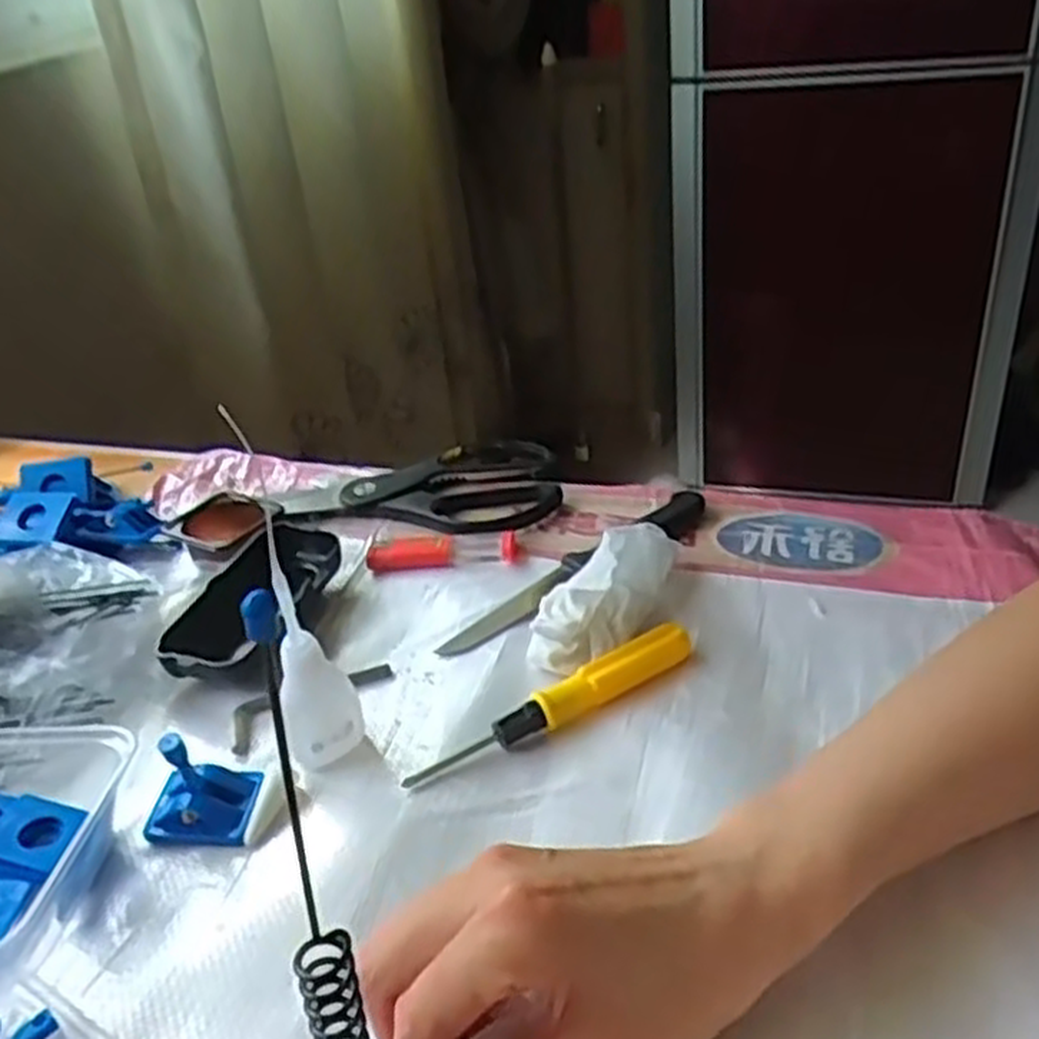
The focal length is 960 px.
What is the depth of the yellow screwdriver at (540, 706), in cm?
41.7
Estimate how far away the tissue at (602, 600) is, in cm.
46.3
